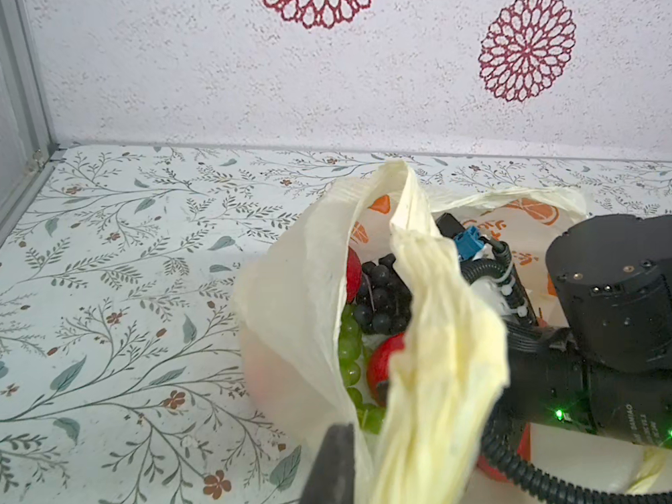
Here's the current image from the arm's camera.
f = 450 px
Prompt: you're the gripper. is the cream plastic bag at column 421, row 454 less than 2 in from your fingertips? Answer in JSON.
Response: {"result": true}

